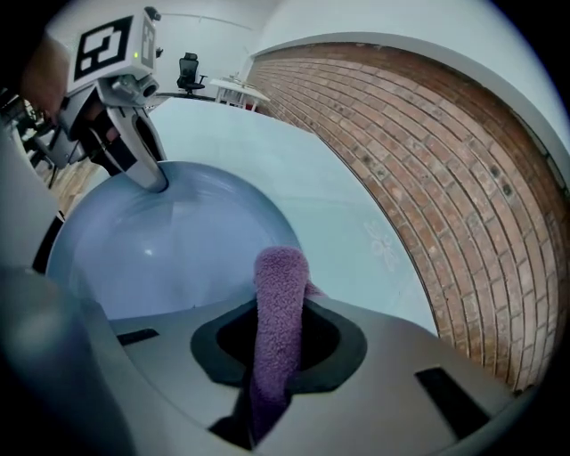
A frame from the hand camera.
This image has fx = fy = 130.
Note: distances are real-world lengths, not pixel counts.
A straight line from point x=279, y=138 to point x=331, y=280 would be 43.0 centimetres long.
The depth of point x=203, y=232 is 13.4 centimetres.
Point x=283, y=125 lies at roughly 53.5 centimetres from the camera.
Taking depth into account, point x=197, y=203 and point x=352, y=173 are 61.3 centimetres apart.
